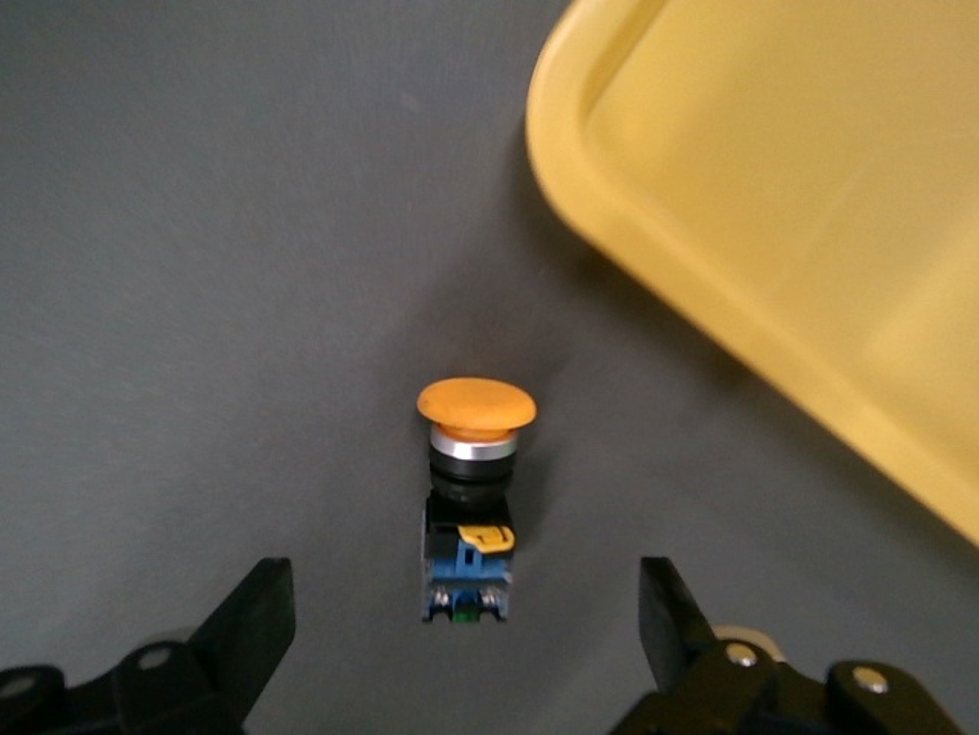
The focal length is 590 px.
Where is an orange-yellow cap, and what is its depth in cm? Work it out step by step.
Pixel: (478, 409)
Edges: (417, 404), (535, 414)
Span in the image = √((535 - 417)² + (414 - 404)²) = 118 px
Real span ≈ 3.7 cm
Depth = focal length × real span / span in the image = 590 × 3.7 / 118 = 18.5 cm
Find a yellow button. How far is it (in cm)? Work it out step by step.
Pixel: (491, 539)
Edges: (462, 539), (514, 539)
Span in the image = 514 - 462 = 52 px
Real span ≈ 1.7 cm
Depth = focal length × real span / span in the image = 590 × 1.7 / 52 = 19.3 cm
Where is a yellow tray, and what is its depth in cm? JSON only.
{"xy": [770, 156], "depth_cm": 20.6}
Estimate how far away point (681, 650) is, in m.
0.114
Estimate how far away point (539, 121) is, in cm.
16.4
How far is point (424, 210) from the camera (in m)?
0.196
